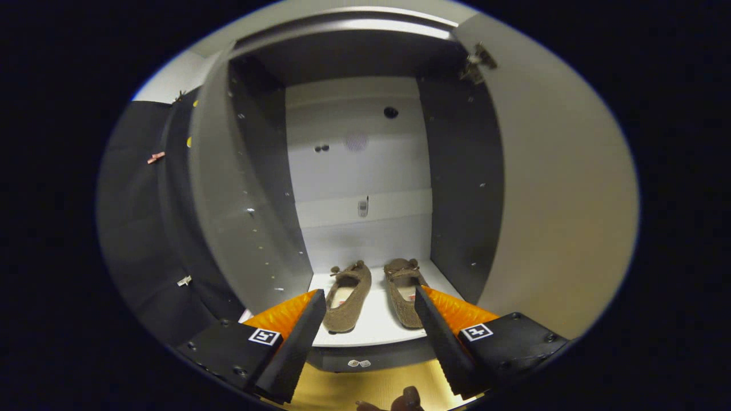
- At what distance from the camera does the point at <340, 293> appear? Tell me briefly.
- It's about 0.355 m away.
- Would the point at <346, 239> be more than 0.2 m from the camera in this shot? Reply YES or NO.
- YES
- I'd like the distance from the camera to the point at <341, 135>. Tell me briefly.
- I'd say 0.398 m.
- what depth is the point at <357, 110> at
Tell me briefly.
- The depth is 0.383 m.
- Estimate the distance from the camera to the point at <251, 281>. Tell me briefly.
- Somewhere near 0.198 m.
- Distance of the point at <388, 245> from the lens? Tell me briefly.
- Depth: 0.475 m.
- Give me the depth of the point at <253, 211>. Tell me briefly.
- Approximately 0.239 m.
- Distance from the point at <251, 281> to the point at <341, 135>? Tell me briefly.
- roughly 0.382 m
